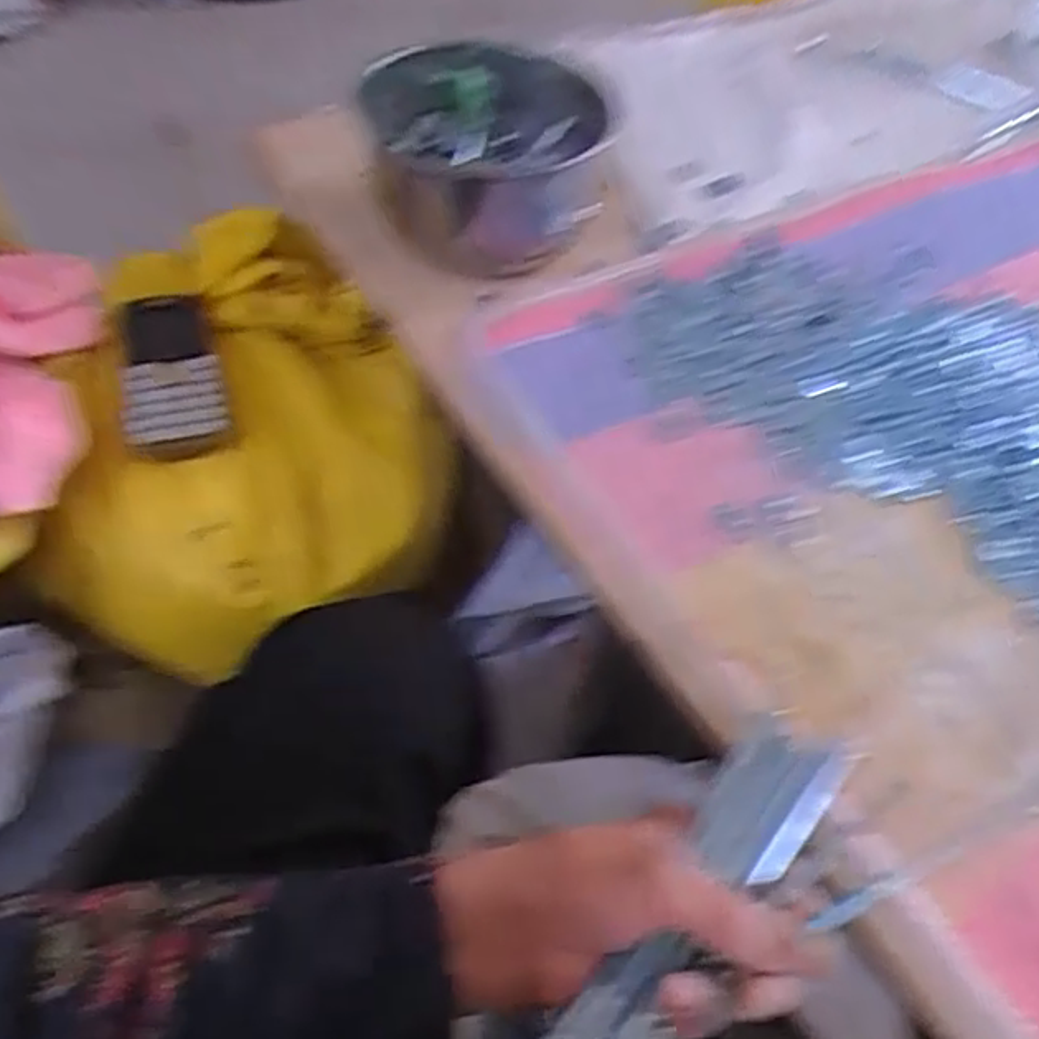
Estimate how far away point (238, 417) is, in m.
0.562
